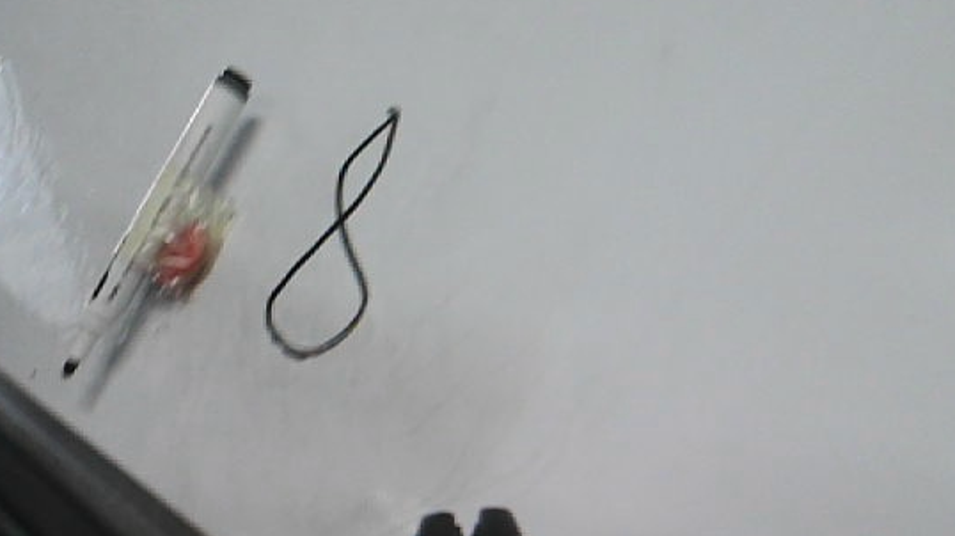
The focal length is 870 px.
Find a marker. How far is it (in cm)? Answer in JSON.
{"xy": [155, 220], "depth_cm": 37.6}
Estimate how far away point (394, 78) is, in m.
0.347
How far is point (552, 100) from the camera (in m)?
0.299
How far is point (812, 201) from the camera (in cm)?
24.0
